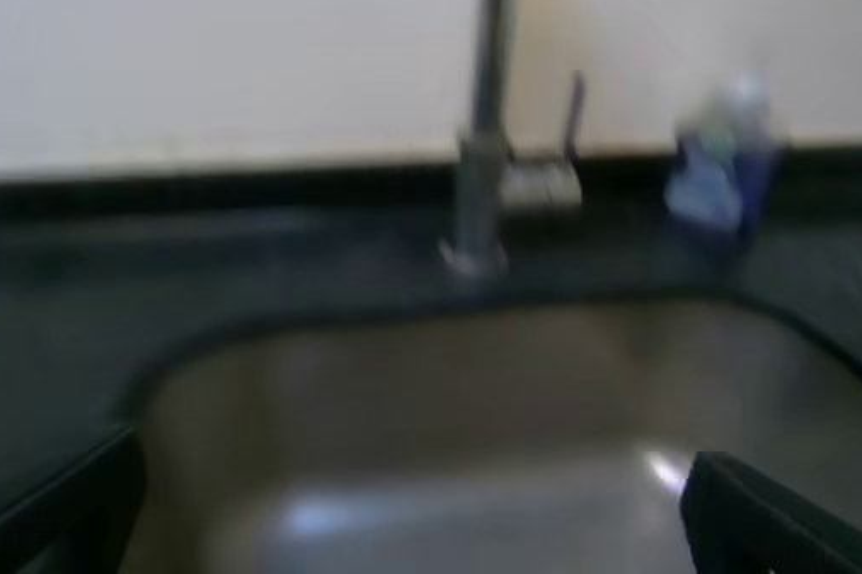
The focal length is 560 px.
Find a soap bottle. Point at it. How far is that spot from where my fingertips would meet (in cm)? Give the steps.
Where the fingertips would meet: at (415, 470), depth ≈ 9.7 cm
Soap bottle: at (728, 137), depth ≈ 42.9 cm
Ahead = object depth - fingertip depth = 42.9 - 9.7 = 33.2 cm
Right of the fingertips ≈ 24.3 cm
Down from the fingertips ≈ -14.0 cm
Total distance = sqrt(ahead^2 + right^2 + down^2) = sqrt(33.2^2 + 24.3^2 + (-14.0)^2) = 43.5 cm
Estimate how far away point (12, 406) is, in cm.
28.7
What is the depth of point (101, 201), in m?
0.43
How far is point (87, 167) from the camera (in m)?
0.43
